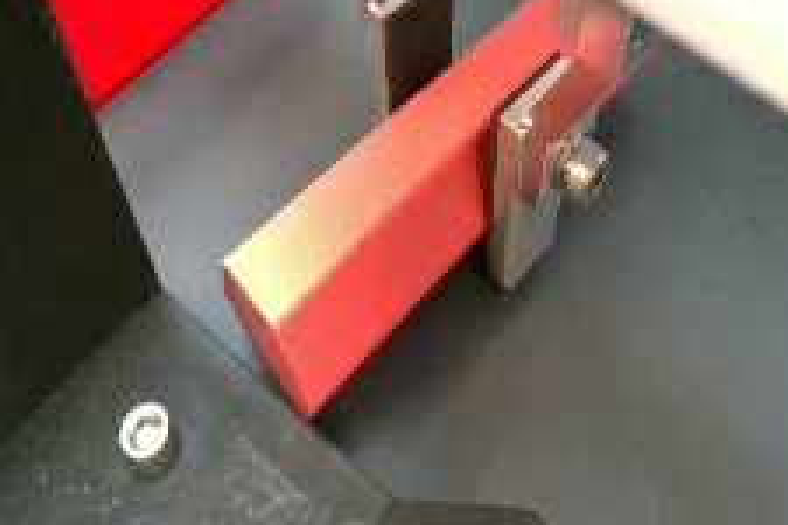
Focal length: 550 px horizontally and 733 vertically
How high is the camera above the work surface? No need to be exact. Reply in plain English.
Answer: It's 0.11 m up.
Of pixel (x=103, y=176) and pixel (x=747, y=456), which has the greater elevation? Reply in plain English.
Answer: Pixel (x=103, y=176) is higher.
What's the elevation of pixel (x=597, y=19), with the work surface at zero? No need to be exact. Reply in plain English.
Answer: Its height is 0.06 m.
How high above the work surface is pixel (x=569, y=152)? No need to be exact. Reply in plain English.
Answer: It's 0.04 m up.
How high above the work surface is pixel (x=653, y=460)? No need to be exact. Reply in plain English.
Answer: It's 0.00 m up.
